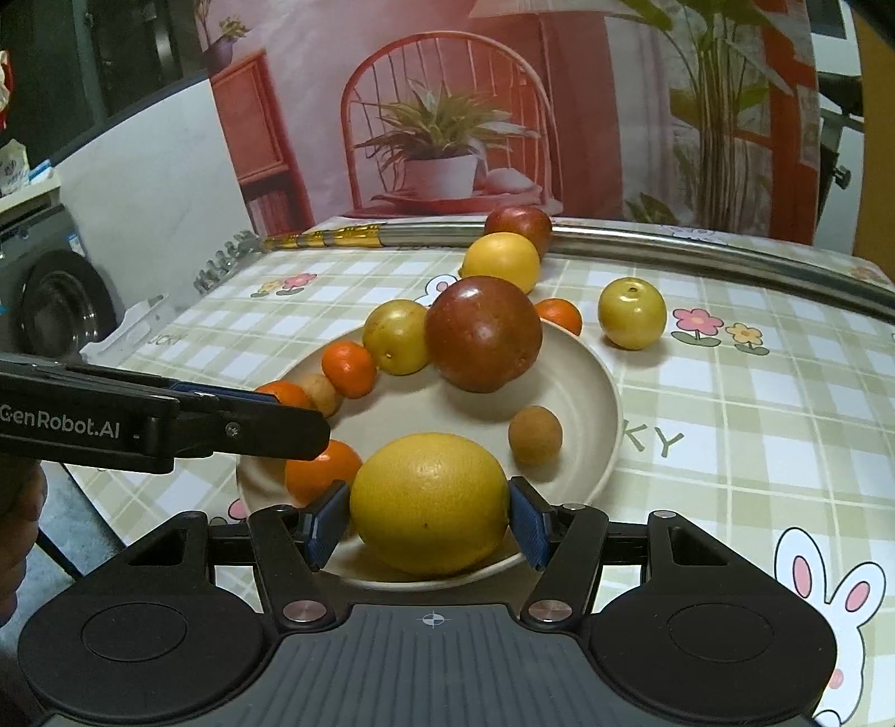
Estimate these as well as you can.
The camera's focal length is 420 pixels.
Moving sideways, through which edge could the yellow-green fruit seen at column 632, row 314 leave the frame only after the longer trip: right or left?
left

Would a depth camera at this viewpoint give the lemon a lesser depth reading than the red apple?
no

